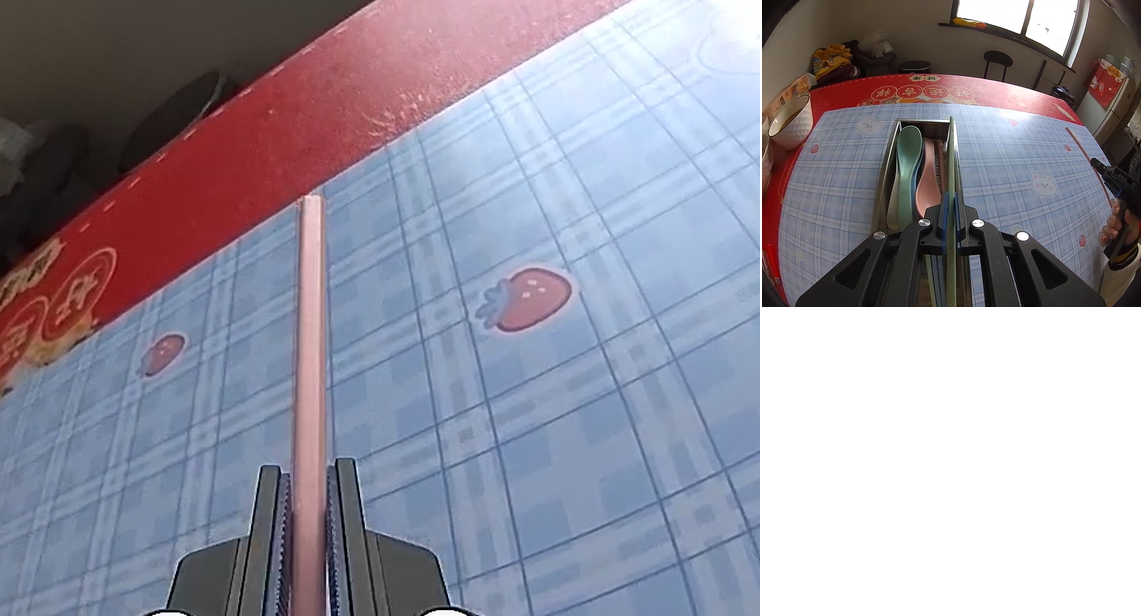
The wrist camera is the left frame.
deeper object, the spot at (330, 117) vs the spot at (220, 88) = spot at (220, 88)
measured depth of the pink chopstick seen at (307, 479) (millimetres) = 122
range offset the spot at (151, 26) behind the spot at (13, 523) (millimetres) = 825
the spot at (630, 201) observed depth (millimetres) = 212
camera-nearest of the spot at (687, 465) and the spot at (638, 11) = spot at (687, 465)
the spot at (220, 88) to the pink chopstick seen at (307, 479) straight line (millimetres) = 1054
